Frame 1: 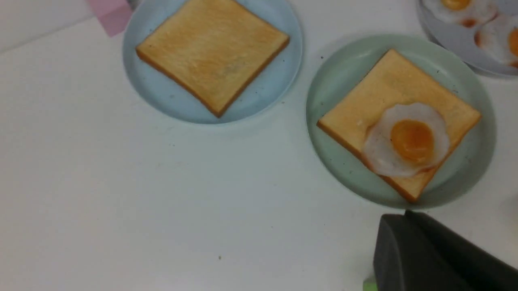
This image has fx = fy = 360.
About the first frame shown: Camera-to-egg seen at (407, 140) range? 33.4 centimeters
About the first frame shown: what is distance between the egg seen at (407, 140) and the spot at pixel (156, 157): 23.7 centimeters
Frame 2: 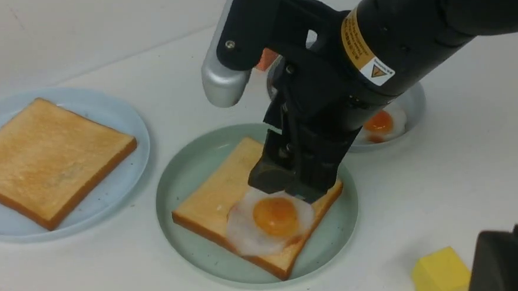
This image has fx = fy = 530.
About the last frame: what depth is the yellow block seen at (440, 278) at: 41.7 centimeters
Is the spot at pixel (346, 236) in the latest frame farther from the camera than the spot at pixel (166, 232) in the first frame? yes
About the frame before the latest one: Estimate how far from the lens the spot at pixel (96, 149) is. 35.8 centimeters
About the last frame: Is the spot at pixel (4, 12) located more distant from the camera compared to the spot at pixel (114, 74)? no
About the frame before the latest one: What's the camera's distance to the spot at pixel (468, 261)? 8.5 centimeters
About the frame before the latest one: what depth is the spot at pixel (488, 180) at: 35.5 centimeters
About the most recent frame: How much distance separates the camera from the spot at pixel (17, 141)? 51.8 centimeters
